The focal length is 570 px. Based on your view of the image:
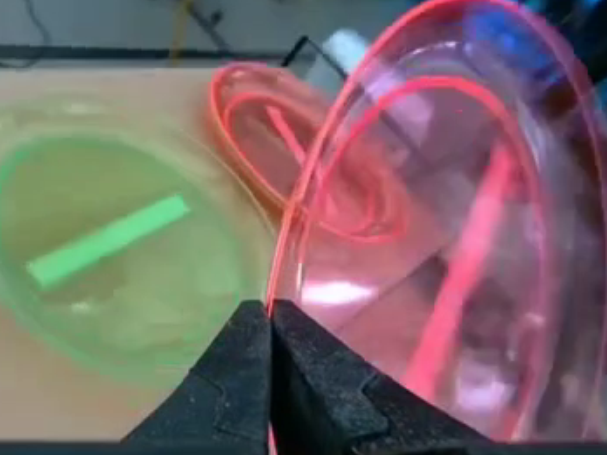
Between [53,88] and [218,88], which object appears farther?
[218,88]

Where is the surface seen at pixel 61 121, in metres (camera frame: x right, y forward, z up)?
(-0.119, 0.264, 0.053)

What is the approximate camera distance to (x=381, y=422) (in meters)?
0.063

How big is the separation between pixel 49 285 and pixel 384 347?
12.6 centimetres

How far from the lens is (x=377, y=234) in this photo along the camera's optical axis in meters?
0.168

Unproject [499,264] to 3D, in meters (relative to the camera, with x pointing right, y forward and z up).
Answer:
(0.059, 0.185, -0.011)

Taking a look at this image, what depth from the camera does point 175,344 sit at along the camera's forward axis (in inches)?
8.84

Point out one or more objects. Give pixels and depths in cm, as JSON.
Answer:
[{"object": "green plate", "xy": [115, 246], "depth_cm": 23.6}]

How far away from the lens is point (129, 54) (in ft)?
6.854

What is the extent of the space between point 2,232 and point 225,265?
0.106m

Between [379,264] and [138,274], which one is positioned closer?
[379,264]

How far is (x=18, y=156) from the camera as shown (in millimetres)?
233

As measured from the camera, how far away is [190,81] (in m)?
0.361

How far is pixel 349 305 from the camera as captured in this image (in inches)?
6.33

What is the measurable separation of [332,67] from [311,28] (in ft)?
6.083

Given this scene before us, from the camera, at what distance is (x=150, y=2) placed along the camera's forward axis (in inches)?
97.01

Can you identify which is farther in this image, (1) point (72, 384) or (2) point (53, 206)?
(2) point (53, 206)

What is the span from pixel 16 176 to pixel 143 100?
0.109 m
